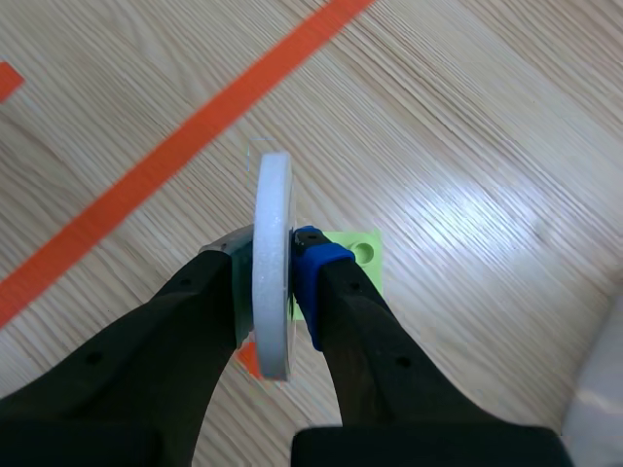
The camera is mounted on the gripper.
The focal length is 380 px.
Of the spot at (179, 73) and the spot at (155, 336), which is a longer way from the camera? Ranking the spot at (179, 73) and the spot at (155, 336) by depth, the farther comes out as the spot at (179, 73).
From where this photo was taken, how far away is the spot at (442, 359)? No need to be exact. The spot at (442, 359) appears at a camera distance of 21 cm.
Give the 3D distance separating the spot at (264, 318) and the spot at (179, 73). No need to be exact. The segment joining the spot at (264, 318) and the spot at (179, 73) has a length of 19 cm.
Distance of the spot at (433, 88) relative to the spot at (442, 359)? No need to be exact. The direct distance between the spot at (442, 359) and the spot at (433, 88) works out to 17 cm.
